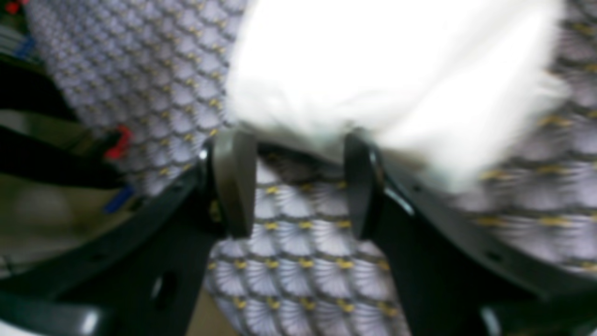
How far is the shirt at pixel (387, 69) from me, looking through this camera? 0.123 m
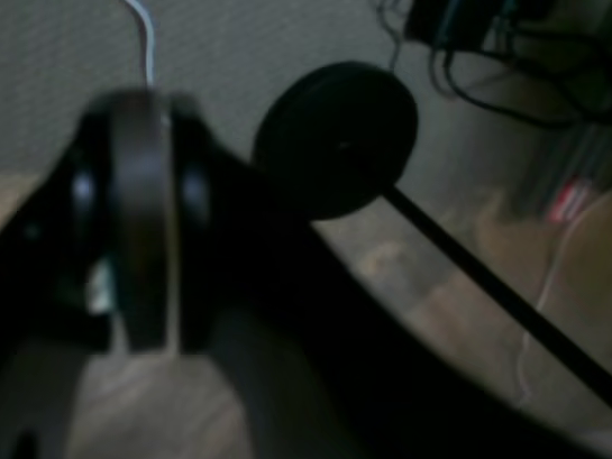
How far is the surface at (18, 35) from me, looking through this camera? 0.526 m
